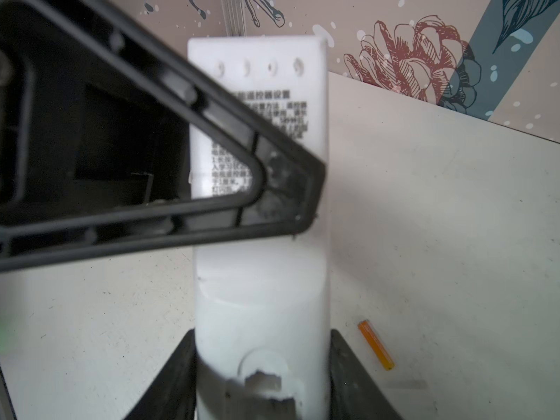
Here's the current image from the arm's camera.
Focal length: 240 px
1. What is the Euclidean distance between point 232,22 and point 529,202, in inches? Digits only.
29.1
2. Point 232,22 is it farther from camera than point 516,50? True or false?
True
3. Quick one: depth of point 529,202, in inches? Digits only.
13.5
4. Depth reading at point 528,385, in inches? Digits only.
9.2
5. How far does the camera sit from point 206,333, in inches? Digits only.
3.0
6. how far is point 363,312 from point 528,385 in real life
Use inches. Digits only.
5.8
7. Find the distance between point 206,333 and point 73,316. Use inches. Digits only.
12.2
8. Would you say point 363,312 sits under 24 inches away from the camera? True or false?
True
